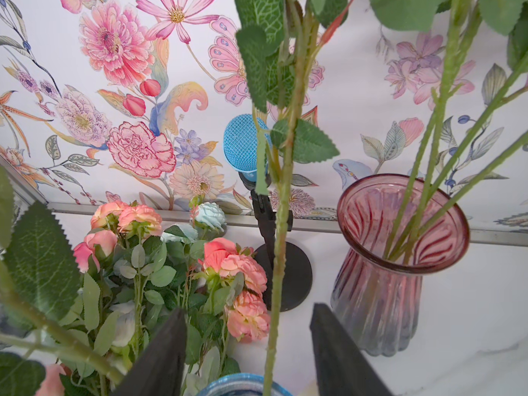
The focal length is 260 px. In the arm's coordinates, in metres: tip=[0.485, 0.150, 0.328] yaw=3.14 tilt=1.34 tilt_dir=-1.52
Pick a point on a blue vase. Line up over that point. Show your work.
Blue vase: at (242, 394)
Where the gripper would land: (279, 393)
Offset right in the image ≈ -0.023 m
Offset up in the image ≈ 0.002 m
Image right, in the arm's axes = (cos(yaw), sin(yaw)) = (cos(3.14), sin(3.14)) = (-1.000, 0.002)
Image up, in the arm's axes = (-sin(yaw), cos(yaw)) = (-0.002, -1.000)
Move = offset right * image right + offset up * image up = -0.023 * (-1.000, 0.002) + 0.002 * (-0.002, -1.000) = (0.023, -0.002) m
New position = tip + move = (0.485, 0.150) + (0.023, -0.002) = (0.508, 0.148) m
Distance to move = sqrt(0.023^2 + (-0.002)^2) = 0.023 m
Lined up before moving (within 0.02 m)? 0.023 >= 0.02, so no
